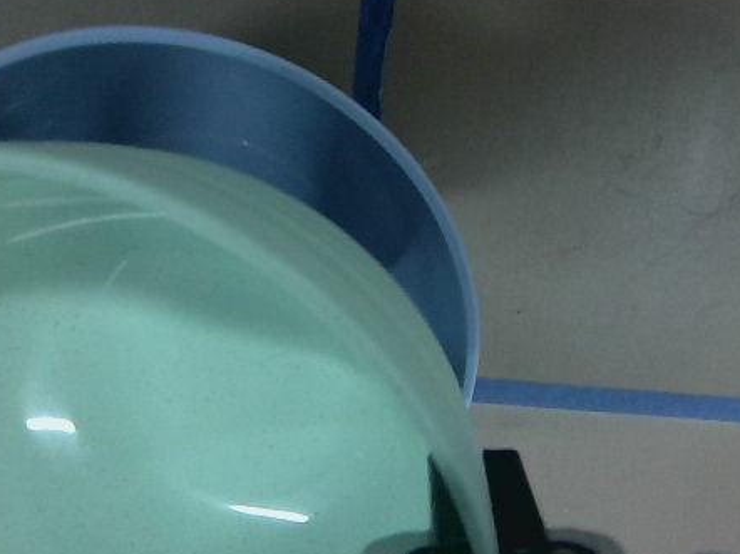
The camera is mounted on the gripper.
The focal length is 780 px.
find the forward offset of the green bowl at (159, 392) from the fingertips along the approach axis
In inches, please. 1 in.
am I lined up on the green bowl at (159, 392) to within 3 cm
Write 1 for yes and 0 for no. 0
